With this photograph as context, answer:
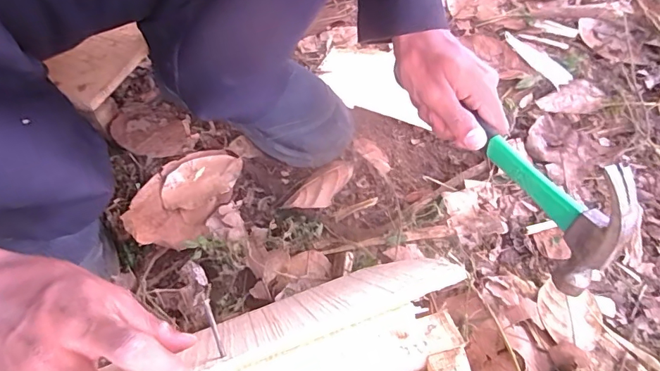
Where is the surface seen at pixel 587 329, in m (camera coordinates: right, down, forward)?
(0.202, 0.113, 0.333)

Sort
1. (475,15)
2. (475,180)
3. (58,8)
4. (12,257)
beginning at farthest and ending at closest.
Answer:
(475,15)
(475,180)
(58,8)
(12,257)

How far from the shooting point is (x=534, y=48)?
538 millimetres

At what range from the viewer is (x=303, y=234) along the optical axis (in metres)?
0.403

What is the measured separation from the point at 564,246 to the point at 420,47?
0.218m

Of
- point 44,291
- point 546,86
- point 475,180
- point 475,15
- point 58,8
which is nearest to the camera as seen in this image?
point 44,291

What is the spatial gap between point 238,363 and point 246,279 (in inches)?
6.09

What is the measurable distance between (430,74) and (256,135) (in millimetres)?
202

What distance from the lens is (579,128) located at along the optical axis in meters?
0.459

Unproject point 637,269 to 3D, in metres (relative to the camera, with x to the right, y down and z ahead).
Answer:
(0.268, 0.073, 0.368)

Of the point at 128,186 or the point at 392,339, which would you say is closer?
the point at 392,339

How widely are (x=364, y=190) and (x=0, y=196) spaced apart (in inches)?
11.27

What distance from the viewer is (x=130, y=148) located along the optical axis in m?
0.468

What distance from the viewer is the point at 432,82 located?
14.21 inches

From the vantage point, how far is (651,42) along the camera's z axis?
1.720 ft

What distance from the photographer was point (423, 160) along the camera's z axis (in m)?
0.467

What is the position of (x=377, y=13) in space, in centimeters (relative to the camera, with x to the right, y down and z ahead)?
(4.3, -15.4, 40.2)

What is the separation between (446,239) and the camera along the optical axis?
399 millimetres

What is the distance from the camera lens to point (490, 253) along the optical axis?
0.389 meters

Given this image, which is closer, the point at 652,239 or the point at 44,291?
the point at 44,291

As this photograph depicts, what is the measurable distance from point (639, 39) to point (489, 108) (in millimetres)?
334

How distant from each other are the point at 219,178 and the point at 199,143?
61 millimetres
